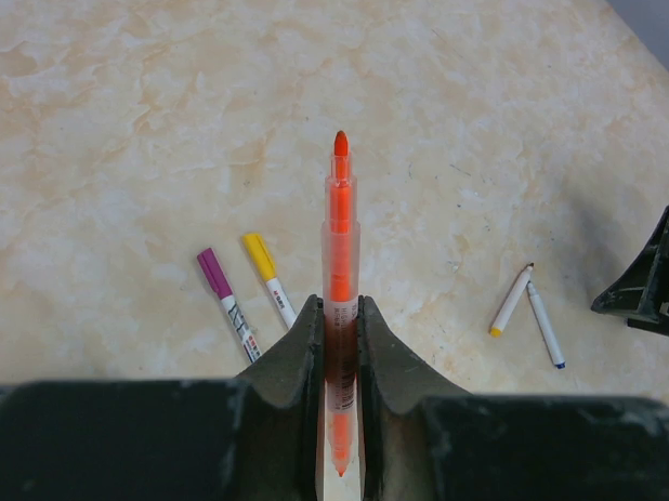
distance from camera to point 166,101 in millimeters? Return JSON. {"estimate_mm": 359}
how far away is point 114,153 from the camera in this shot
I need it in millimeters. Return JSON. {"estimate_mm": 336}
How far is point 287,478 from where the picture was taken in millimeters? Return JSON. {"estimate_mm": 60}
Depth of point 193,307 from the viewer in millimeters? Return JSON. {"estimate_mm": 321}
